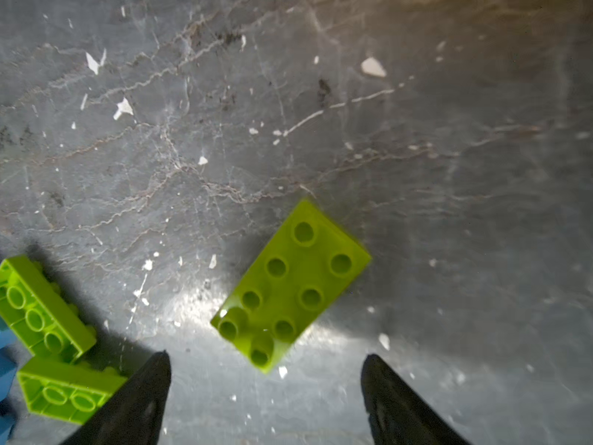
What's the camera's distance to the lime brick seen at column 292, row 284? 92 mm
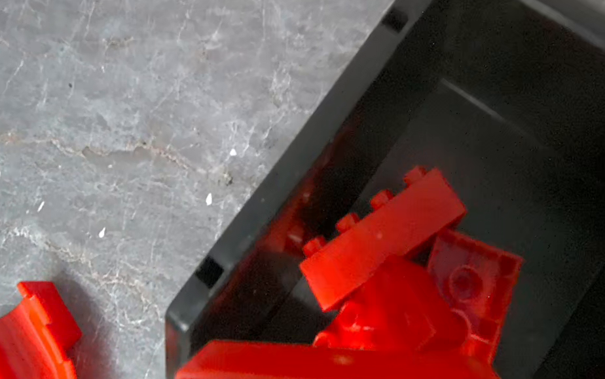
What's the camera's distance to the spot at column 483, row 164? 189 mm
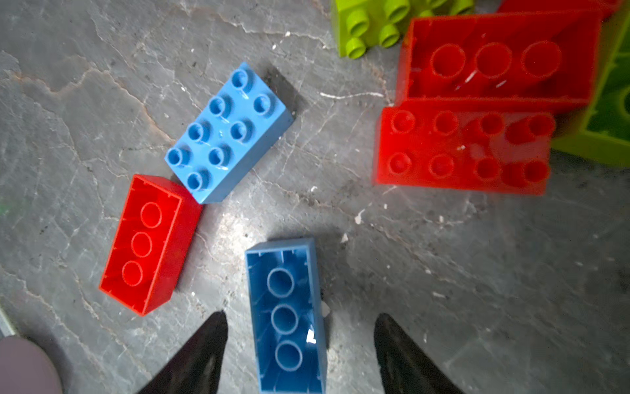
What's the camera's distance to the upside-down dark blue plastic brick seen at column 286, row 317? 107 mm
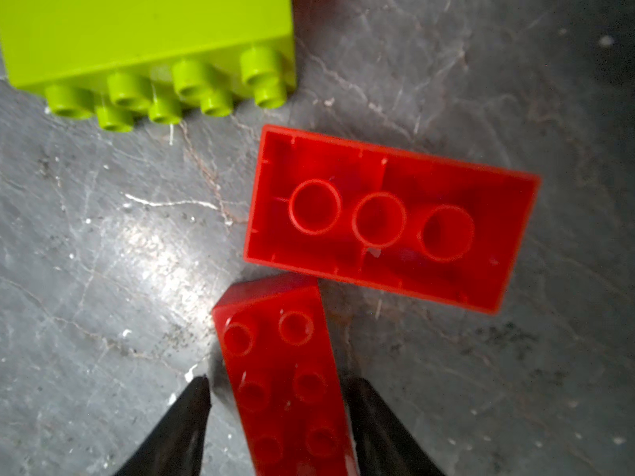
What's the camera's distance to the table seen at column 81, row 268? 87 mm
